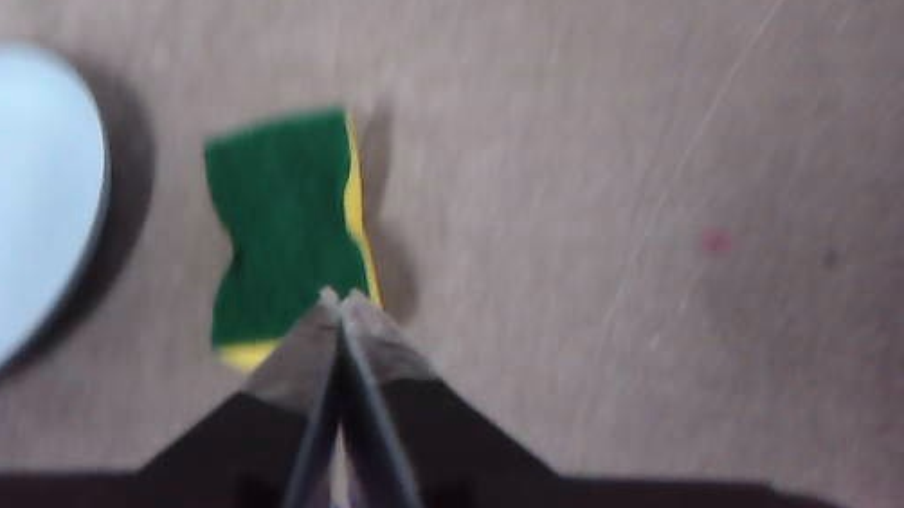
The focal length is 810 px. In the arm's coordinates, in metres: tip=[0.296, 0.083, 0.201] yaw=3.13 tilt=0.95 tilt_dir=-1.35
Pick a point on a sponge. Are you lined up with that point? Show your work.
Sponge: pixel (285, 231)
Going straight down, the gripper lands at: (494, 498)
Offset right in the image: about -0.070 m
Offset up in the image: about 0.096 m
Image right, in the arm's axes = (cos(yaw), sin(yaw)) = (cos(3.13), sin(3.13)) = (-1.000, 0.012)
Image up, in the arm's axes = (-sin(yaw), cos(yaw)) = (-0.012, -1.000)
Move = offset right * image right + offset up * image up = -0.070 * (-1.000, 0.012) + 0.096 * (-0.012, -1.000) = (0.069, -0.097) m
Target = tip + move = (0.296, 0.083) + (0.069, -0.097) = (0.365, -0.014) m
Distance to move = sqrt(0.069^2 + (-0.097)^2) = 0.119 m
Lined up (within 0.02 m)? 0.119 >= 0.02, so no
